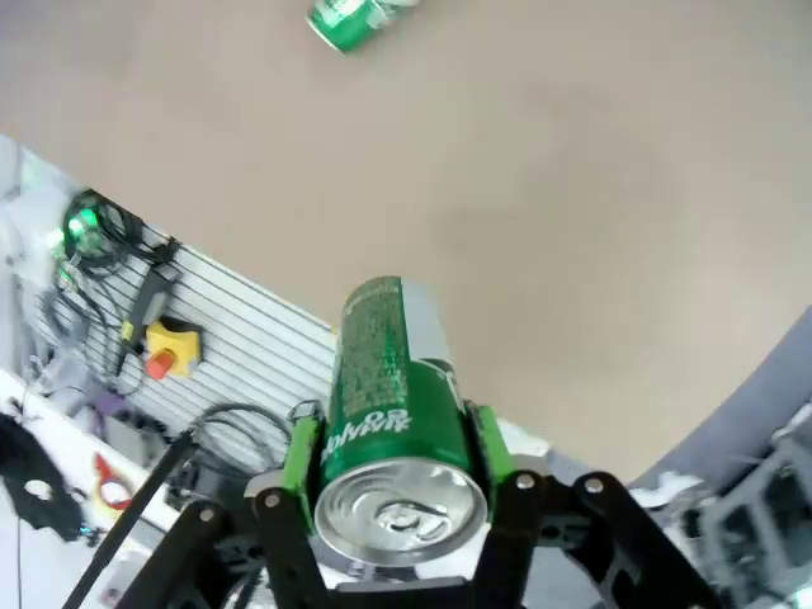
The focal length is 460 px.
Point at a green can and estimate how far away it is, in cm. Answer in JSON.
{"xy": [401, 501], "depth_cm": 11.6}
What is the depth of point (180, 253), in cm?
64.9
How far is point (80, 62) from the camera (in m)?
0.379
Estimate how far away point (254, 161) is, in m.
0.418
